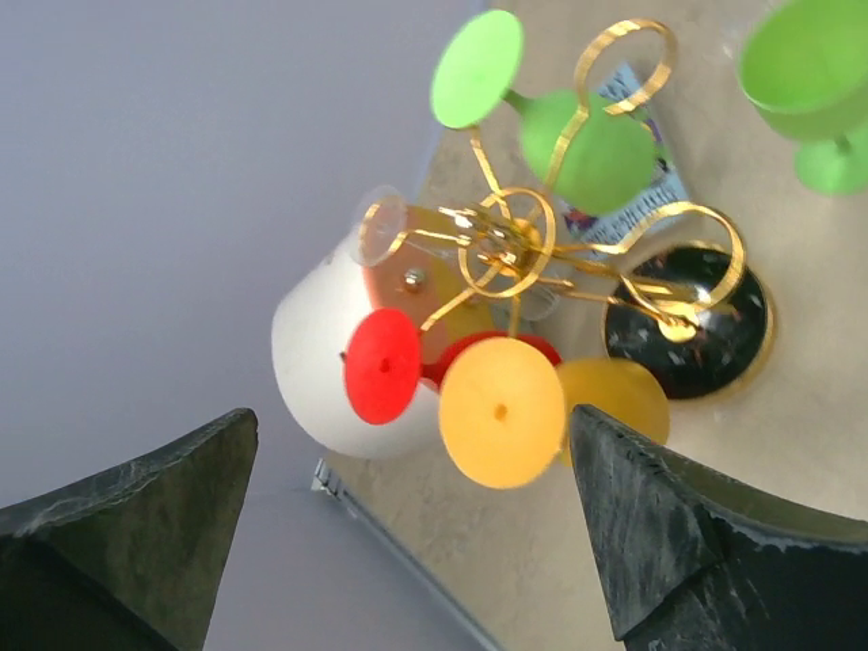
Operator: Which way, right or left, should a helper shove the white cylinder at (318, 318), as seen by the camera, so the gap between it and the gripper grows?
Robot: left
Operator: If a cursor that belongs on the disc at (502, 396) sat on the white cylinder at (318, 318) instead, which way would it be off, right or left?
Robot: left
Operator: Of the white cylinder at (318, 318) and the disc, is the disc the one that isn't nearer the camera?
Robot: no
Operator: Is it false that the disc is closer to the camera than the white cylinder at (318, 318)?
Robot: no
